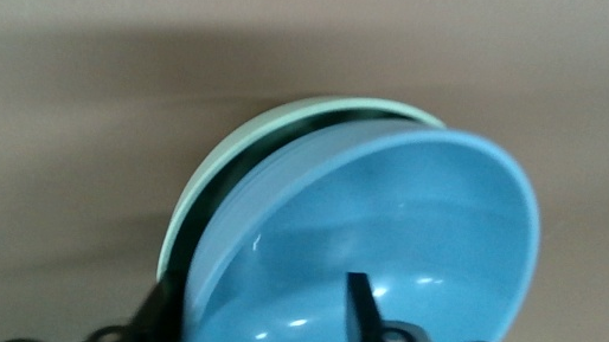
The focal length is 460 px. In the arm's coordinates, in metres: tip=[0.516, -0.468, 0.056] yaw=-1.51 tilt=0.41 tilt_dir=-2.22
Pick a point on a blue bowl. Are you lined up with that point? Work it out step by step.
Blue bowl: pixel (421, 206)
Spot straight below the gripper: (246, 247)
Gap right in the picture ≈ 0.080 m
Gap up in the picture ≈ 0.008 m
Picture right, in the arm's axes = (cos(yaw), sin(yaw)) = (cos(-1.51), sin(-1.51)) = (0.061, -0.998)
Picture up, in the arm's axes = (-sin(yaw), cos(yaw)) = (0.998, 0.061)
Move = gap right × picture right + gap up × picture up = 0.080 × (0.061, -0.998) + 0.008 × (0.998, 0.061) = (0.013, -0.079) m
Goal = tip + move = (0.516, -0.468) + (0.013, -0.079) = (0.529, -0.547) m
Distance to move = √(0.013² + (-0.079)²) = 0.080 m
Lined up (within 0.02 m)? 0.080 ≥ 0.02, so no
